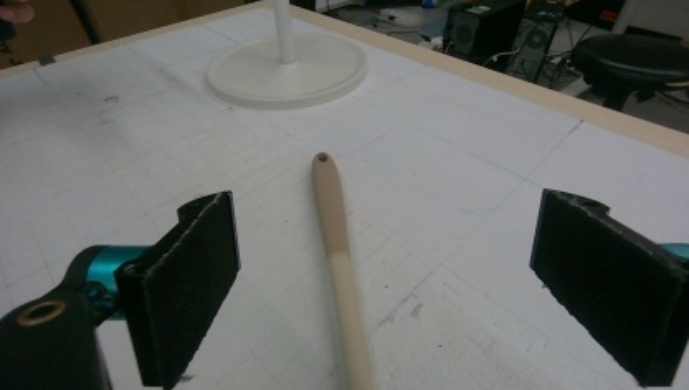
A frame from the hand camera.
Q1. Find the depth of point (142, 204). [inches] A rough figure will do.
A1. ~11 in

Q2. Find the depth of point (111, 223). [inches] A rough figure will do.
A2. ~11 in

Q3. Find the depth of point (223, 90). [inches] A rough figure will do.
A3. ~16 in

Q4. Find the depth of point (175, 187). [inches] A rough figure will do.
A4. ~12 in

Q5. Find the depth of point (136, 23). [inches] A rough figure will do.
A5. ~66 in

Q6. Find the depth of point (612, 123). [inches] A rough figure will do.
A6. ~14 in

